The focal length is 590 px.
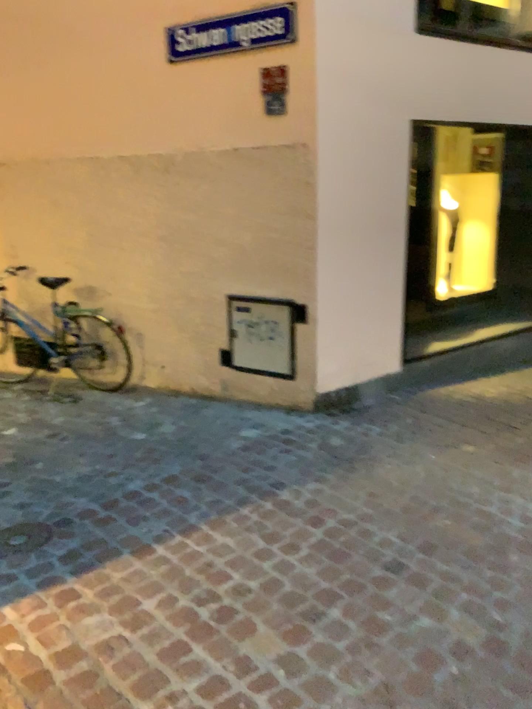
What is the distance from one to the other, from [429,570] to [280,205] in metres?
2.33

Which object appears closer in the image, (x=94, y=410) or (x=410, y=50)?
(x=410, y=50)

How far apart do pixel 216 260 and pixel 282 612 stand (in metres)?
2.56

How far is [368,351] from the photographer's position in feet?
13.3

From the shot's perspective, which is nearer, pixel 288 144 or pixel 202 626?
pixel 202 626

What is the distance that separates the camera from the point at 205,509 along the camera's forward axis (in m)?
2.72

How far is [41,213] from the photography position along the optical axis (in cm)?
490

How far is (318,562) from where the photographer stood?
7.56 feet

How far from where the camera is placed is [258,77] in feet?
11.7

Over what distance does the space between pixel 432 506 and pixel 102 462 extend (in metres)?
1.77

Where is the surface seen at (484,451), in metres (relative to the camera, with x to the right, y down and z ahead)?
(1.25, 0.59, 3.36)

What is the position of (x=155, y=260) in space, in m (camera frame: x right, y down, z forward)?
(-0.81, -0.63, 4.35)

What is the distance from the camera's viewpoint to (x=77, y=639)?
1.90 meters

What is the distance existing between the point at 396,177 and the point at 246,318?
1.36 metres

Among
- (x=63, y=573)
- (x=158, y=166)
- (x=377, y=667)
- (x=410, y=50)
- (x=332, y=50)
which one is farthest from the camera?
(x=158, y=166)

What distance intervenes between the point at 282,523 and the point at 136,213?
2.69 metres

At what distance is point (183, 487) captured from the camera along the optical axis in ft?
9.66

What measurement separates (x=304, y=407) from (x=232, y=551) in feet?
5.45

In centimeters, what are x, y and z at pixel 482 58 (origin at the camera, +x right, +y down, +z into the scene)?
(149, -198, 407)

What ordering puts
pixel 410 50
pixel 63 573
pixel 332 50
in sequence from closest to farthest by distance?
pixel 63 573 → pixel 332 50 → pixel 410 50

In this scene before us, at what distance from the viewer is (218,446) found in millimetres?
3451

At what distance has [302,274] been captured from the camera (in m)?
3.73

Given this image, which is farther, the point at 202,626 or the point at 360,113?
the point at 360,113
